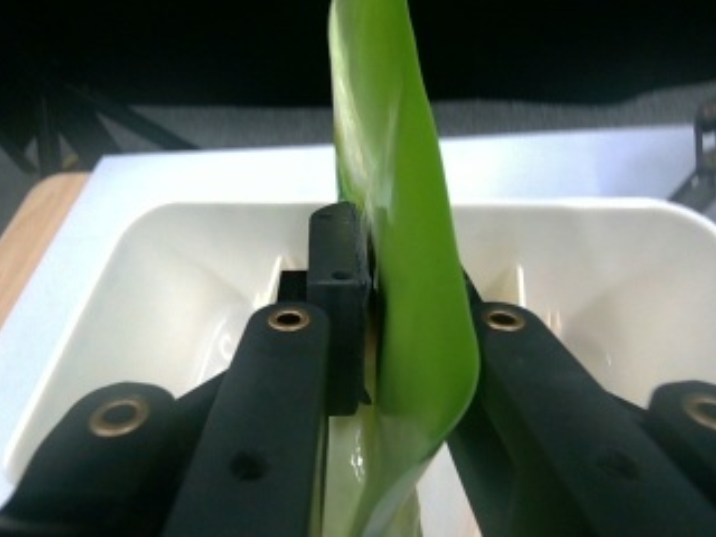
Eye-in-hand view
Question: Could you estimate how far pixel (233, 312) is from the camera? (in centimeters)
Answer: About 27.5 centimeters

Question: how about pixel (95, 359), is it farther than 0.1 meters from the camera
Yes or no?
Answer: Yes

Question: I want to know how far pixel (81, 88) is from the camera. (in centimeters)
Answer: About 123.5 centimeters

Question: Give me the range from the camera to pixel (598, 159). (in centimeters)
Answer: About 31.4 centimeters

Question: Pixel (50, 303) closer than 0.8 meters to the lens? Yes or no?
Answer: Yes

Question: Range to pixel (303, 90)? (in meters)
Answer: About 1.339 meters

